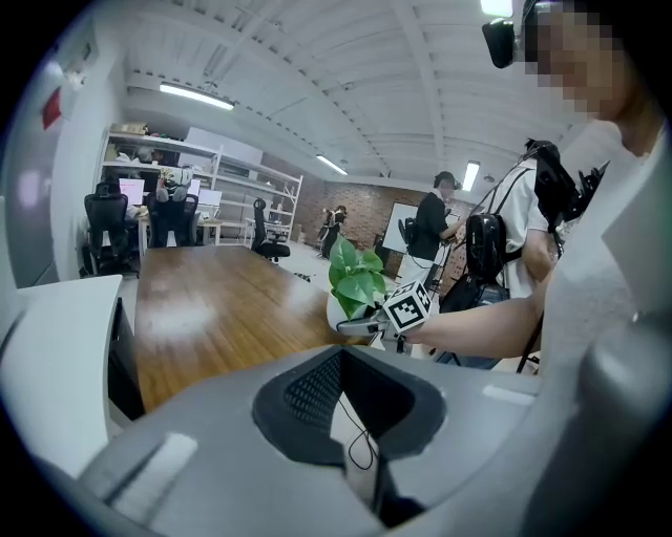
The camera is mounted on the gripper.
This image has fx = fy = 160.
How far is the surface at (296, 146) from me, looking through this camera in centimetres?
325 cm
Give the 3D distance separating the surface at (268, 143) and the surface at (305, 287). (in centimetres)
415 cm
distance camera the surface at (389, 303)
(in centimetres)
29 cm
